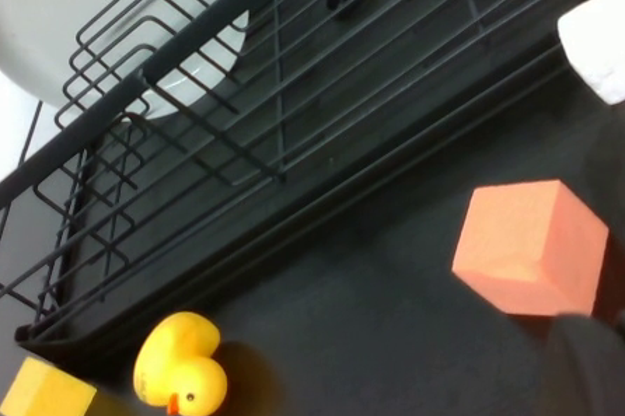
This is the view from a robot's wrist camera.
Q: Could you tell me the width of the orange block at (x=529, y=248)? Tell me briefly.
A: Something like 5.4 cm.
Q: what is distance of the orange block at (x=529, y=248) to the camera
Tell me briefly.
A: Around 31.1 cm.
